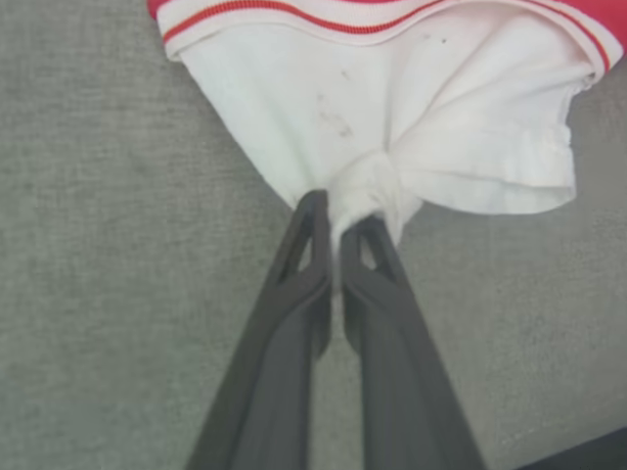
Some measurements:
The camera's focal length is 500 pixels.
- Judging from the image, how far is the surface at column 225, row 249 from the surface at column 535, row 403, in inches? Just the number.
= 5.1
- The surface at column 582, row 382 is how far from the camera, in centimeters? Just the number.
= 20.0
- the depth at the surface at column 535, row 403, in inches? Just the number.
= 7.6
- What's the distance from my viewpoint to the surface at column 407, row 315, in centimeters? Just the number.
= 7.5
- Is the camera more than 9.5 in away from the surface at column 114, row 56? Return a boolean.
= False
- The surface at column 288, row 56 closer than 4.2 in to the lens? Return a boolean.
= False
